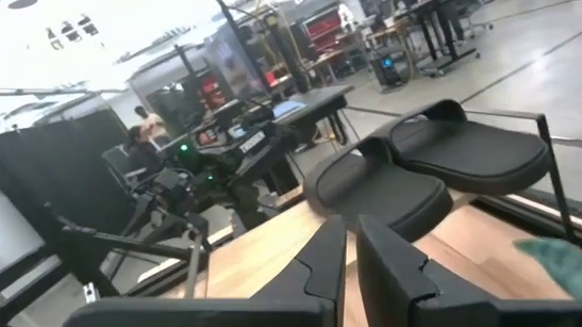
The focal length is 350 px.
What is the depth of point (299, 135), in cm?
97.2
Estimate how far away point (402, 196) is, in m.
0.33
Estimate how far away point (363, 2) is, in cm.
545.9
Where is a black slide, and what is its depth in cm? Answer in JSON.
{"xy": [489, 161], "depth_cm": 33.4}
